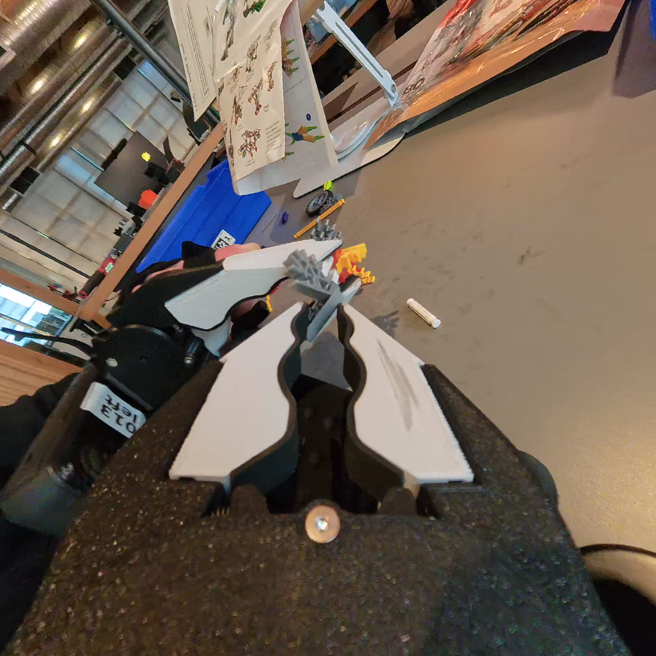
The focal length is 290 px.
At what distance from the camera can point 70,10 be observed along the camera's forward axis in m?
3.643

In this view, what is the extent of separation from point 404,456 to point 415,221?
0.250m

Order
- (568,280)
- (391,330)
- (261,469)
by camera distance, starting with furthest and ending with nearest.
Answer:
(391,330), (568,280), (261,469)

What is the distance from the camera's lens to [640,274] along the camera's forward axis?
14.2cm

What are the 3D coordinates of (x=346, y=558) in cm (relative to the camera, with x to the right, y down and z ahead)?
(0.3, 3.7, 4.6)

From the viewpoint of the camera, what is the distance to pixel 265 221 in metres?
0.571

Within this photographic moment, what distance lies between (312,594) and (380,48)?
2.323 meters

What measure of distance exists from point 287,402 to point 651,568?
0.424 feet

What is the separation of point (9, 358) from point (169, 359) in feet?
2.483

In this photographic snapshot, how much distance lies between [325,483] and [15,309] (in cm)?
695.4

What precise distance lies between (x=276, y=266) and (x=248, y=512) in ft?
0.398

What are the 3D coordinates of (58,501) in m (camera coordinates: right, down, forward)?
(-0.100, 0.065, 0.106)

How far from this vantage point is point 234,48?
36.5 cm

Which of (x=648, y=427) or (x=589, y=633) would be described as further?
(x=648, y=427)

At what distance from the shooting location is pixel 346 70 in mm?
1684

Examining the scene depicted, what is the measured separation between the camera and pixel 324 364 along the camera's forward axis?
0.254 metres

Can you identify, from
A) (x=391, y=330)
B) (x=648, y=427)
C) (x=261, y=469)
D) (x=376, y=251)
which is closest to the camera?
(x=261, y=469)

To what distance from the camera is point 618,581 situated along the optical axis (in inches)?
3.80

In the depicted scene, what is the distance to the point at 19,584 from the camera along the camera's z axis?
0.631 ft

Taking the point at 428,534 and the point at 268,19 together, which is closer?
the point at 428,534

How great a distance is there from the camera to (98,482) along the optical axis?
60 millimetres

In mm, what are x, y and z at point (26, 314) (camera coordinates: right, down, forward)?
(-5034, -208, 4874)

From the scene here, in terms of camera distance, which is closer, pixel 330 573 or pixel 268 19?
pixel 330 573
